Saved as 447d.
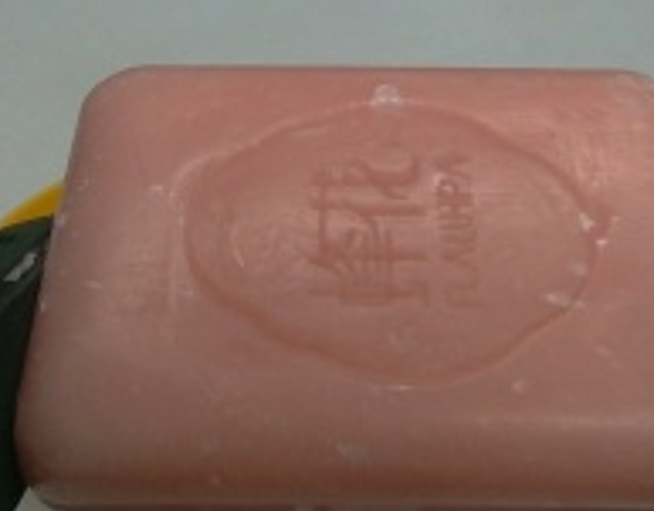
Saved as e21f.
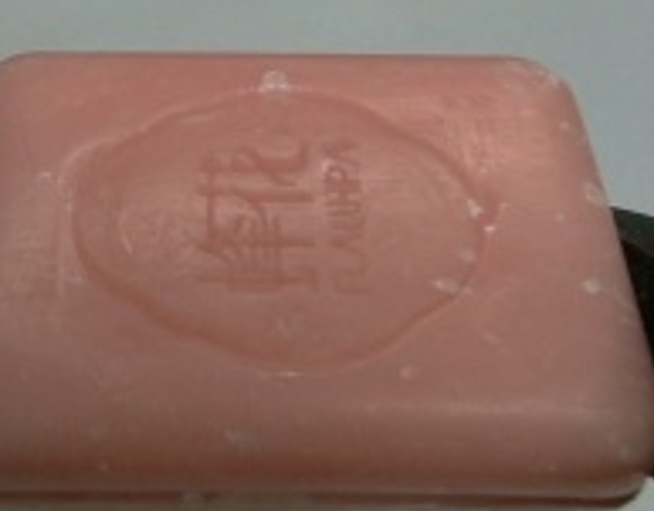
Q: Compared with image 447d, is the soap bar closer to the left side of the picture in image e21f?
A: yes
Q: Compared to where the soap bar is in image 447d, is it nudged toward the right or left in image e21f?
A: left
